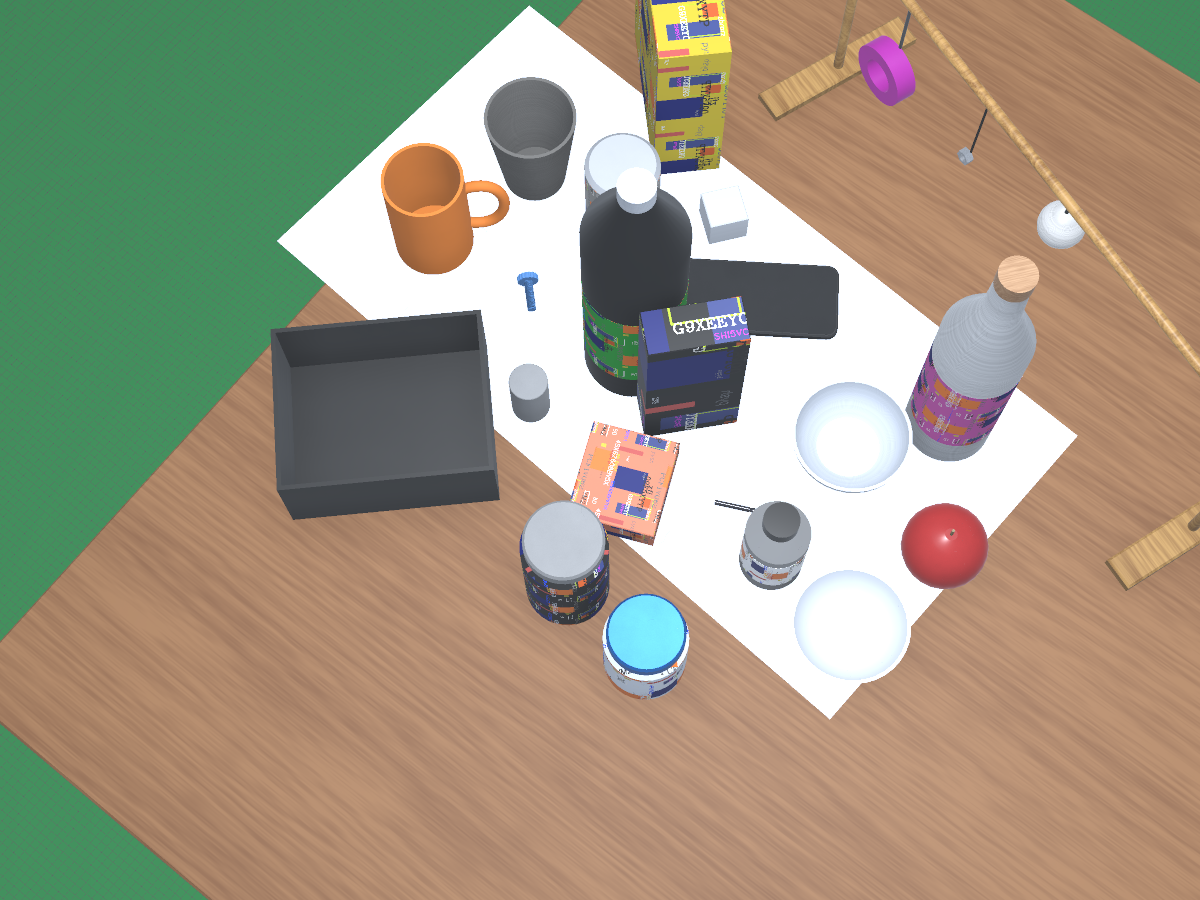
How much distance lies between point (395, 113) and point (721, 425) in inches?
46.08

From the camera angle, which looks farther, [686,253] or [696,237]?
[696,237]

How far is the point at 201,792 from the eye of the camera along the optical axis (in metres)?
1.488

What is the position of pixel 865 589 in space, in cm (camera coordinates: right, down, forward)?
(22.5, 11.8, 153.1)

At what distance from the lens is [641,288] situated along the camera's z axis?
1391mm

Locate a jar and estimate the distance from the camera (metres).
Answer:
(645,646), 1.427 metres

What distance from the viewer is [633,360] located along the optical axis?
152.5 centimetres

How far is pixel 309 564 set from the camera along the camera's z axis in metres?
1.554

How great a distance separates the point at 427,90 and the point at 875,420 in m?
1.234

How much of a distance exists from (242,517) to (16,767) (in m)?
0.893

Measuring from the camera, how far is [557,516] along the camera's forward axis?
142.3cm

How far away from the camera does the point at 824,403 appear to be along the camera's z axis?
1583 mm

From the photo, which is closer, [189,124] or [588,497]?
[588,497]

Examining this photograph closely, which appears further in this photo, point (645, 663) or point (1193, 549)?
point (1193, 549)

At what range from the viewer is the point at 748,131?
1.694 metres

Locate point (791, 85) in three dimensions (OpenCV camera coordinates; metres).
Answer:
(0.180, -0.343, 1.697)

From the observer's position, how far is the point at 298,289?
2.499m

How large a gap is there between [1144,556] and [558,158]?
0.613 metres
